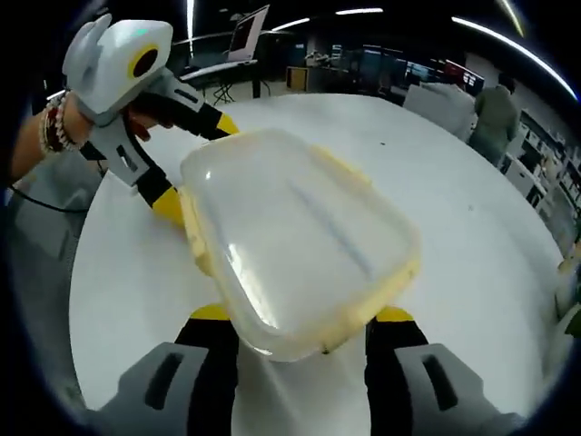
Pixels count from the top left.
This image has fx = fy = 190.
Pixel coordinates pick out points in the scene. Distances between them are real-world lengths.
Query: What's the straight distance from the point at [184, 104] over to the point at [165, 183]?
Result: About 7.8 centimeters
Query: What's the straight distance from the point at [404, 190] over to the point at [407, 218]?
Result: About 6.8 centimeters
Query: What's the straight distance from the point at [250, 134] over to the point at [269, 365]?
Result: About 19.9 centimeters
Query: Depth check: is the point at [184, 104] in front of the point at [250, 134] from the camera's point of view? Write 1 for yes and 0 for no.
Result: 1
